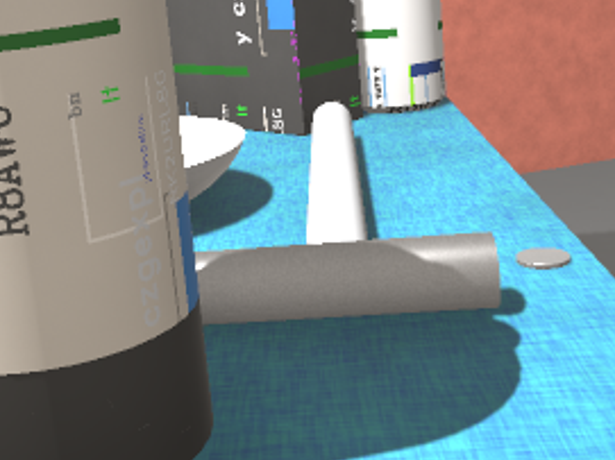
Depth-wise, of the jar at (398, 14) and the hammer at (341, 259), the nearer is the hammer.
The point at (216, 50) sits 714 millimeters from the camera.
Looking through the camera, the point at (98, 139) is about 244 millimeters away.
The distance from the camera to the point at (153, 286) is 264 millimeters.
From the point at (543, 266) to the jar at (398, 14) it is 336 millimeters.
